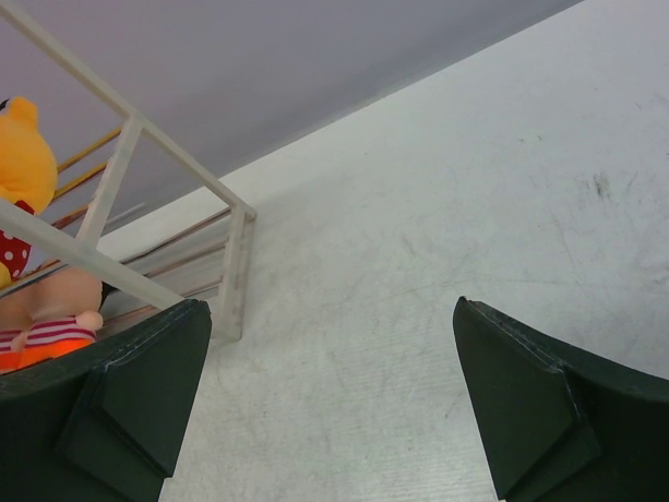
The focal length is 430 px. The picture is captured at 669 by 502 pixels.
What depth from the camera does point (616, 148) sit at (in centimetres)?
35.7

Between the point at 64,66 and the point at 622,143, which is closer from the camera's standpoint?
the point at 622,143

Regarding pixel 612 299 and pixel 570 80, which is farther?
pixel 570 80

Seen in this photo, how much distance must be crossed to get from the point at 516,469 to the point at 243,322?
0.411 meters

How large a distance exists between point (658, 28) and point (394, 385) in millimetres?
407

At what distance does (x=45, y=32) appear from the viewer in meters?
0.376

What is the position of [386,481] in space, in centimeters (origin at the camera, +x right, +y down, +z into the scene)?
(3.9, 17.1, 31.6)

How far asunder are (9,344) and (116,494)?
62.6 cm

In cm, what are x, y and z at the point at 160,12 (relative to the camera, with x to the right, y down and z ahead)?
(-20.8, -28.6, 50.8)

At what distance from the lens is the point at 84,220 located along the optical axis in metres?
0.360

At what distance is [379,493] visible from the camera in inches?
12.37

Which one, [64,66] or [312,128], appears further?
[312,128]

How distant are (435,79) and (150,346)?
1.680 ft

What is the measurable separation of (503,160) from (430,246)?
0.109 m

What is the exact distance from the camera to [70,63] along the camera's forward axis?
1.270 ft

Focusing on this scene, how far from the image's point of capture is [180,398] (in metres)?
0.127

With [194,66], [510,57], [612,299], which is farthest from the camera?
[194,66]

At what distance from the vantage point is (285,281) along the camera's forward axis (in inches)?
19.04

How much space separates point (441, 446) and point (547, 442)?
24.8cm

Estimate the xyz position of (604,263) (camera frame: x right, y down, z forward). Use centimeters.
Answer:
(19.9, 0.9, 31.6)

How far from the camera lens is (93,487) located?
3.23 inches

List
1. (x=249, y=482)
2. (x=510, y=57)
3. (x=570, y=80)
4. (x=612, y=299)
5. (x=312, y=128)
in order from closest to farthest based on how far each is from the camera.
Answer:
(x=612, y=299) < (x=249, y=482) < (x=570, y=80) < (x=510, y=57) < (x=312, y=128)

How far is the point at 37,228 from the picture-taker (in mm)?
317
